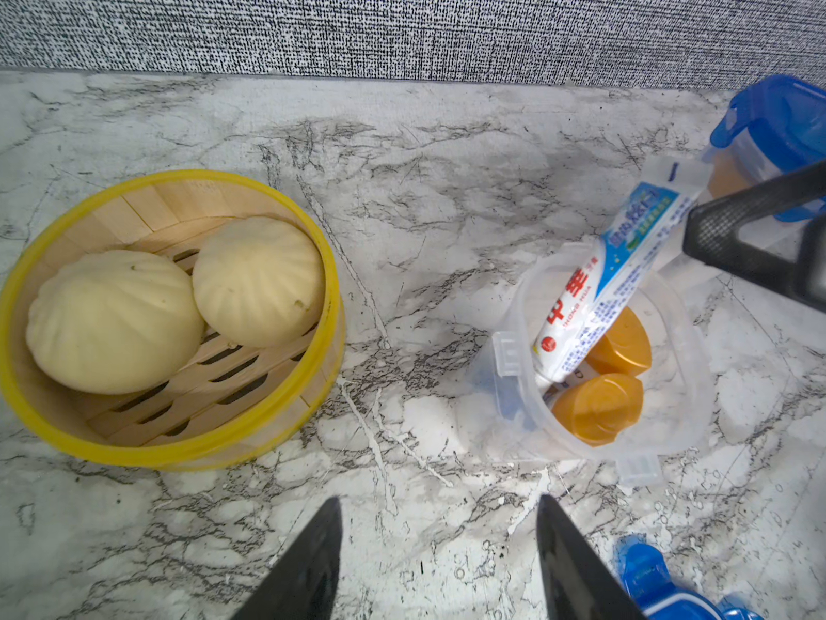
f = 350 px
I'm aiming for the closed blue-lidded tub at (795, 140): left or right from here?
Confirmed: right.

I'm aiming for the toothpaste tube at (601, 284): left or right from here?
Confirmed: right.

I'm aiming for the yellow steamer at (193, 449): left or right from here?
Confirmed: left.

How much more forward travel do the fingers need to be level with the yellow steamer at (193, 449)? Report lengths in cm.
About 5.3 centimetres, forward only.

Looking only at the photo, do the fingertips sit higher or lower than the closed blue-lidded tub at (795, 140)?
The fingertips are lower in the photo.

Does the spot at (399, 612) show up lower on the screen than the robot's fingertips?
Yes.

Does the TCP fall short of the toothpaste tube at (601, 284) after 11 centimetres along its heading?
No

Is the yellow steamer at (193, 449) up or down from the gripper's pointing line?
It's down in the gripper's frame.

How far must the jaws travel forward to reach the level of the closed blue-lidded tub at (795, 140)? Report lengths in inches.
The closed blue-lidded tub at (795, 140): 5.6 inches.

